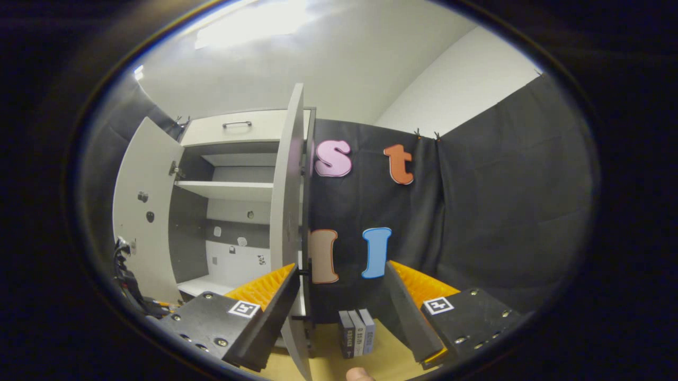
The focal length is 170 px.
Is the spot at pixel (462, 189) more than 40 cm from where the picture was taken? Yep.
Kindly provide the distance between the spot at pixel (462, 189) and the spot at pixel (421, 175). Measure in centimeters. 26.5 cm.
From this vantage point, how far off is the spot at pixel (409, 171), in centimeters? 91.7 cm.
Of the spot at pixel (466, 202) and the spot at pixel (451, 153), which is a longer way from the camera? The spot at pixel (451, 153).
